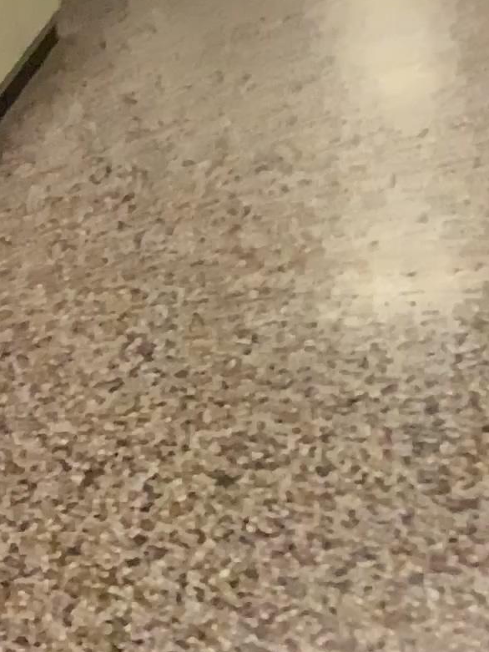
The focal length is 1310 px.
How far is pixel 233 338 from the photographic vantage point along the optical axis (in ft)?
9.62

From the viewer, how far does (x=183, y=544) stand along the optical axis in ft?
7.68

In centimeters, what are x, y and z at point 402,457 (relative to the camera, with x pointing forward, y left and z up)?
(249, -30, -24)

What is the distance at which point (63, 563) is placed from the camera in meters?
2.34

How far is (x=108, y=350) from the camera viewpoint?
2.94m

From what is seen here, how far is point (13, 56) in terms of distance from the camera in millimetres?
4469

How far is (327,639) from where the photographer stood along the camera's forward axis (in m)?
2.11

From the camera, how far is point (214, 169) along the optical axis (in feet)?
12.5

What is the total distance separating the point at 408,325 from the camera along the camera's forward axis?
2899 millimetres

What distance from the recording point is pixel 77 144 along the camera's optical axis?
4106 mm
